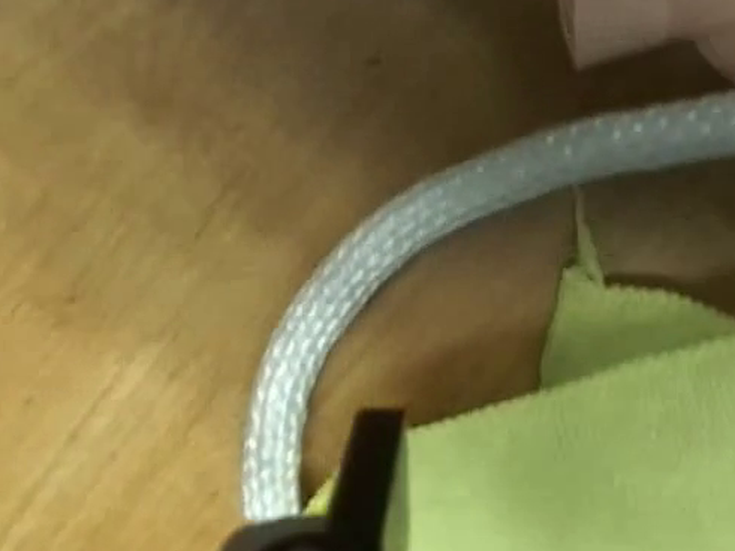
Input: Is the folded towel at column 717, row 517 nearer to the point the photo was taken from than the point at column 68, row 301? (yes/no)
Output: yes
Input: How far away does the point at column 723, row 201 sit from the point where this was shot? In cm, please.
Output: 24.6 cm
Input: how far the point at column 668, row 288 from the folded towel at column 717, row 517
In cm, please.
Output: 5.4 cm
Input: How far is the point at column 517, row 39 from me, looking through this camera? In cm, please.
Output: 24.3 cm
